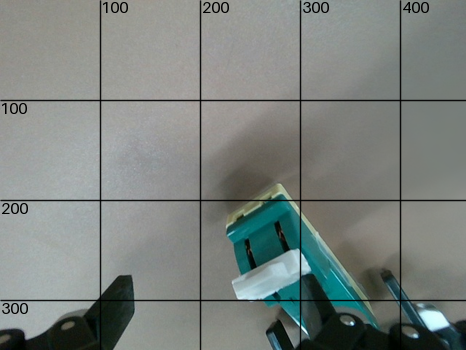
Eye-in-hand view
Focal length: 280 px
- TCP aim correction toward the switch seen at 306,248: 0.05 m to the right, then 0.02 m up
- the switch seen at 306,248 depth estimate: 0.15 m
